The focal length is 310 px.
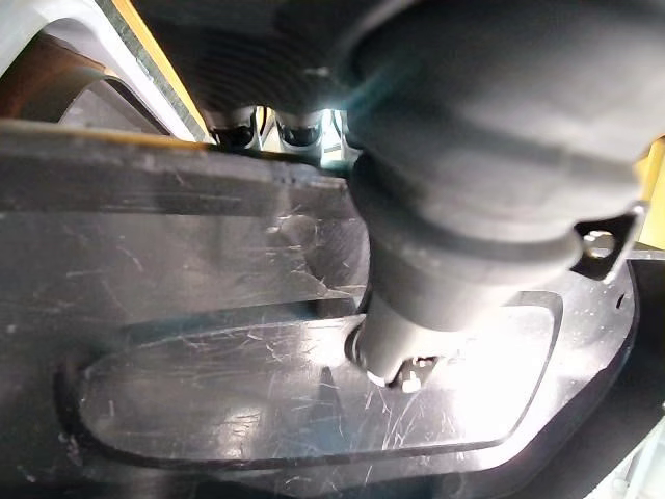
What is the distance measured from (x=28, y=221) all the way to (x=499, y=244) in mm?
112

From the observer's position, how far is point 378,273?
0.082m

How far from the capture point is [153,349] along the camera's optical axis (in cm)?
12.6

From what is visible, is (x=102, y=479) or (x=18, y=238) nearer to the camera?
(x=18, y=238)

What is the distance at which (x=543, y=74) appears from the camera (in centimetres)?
4.6

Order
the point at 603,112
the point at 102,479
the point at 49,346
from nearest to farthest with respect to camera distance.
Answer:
the point at 603,112 → the point at 49,346 → the point at 102,479

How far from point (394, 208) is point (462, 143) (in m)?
0.017

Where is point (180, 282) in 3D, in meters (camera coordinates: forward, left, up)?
(0.104, 0.053, -0.008)

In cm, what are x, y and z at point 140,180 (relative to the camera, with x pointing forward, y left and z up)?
(8.0, 5.1, 2.0)

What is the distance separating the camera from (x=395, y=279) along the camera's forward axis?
0.078 metres

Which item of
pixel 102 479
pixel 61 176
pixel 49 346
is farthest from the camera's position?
pixel 102 479

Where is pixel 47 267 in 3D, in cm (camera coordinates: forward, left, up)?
(8.6, 8.1, -0.2)

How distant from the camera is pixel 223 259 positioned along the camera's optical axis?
0.101m

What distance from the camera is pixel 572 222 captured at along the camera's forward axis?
0.061 m

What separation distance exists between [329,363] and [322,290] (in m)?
0.049

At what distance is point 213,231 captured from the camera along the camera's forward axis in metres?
0.095

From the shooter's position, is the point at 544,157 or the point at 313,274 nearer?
the point at 544,157

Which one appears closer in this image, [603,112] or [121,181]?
[603,112]

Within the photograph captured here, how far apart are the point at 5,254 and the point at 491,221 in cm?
11.8

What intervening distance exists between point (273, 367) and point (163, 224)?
10.2cm

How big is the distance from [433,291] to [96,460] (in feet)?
0.679

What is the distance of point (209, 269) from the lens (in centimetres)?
10.3

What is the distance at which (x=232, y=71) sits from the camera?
0.066 meters
